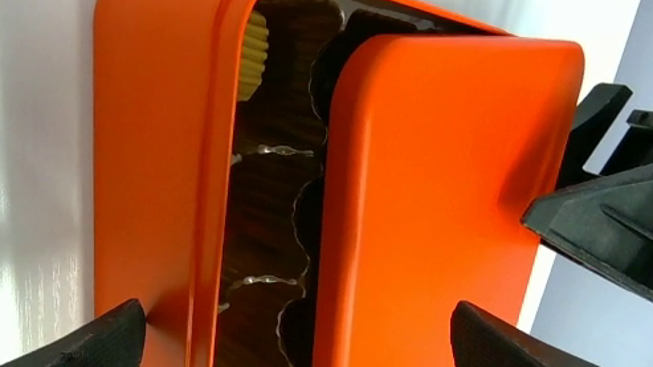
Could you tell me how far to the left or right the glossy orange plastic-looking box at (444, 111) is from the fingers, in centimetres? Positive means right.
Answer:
+4.7
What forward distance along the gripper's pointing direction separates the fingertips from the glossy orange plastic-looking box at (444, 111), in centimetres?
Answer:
5.7
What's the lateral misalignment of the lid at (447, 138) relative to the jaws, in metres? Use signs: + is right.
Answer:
+0.050
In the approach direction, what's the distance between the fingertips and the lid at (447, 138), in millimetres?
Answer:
56
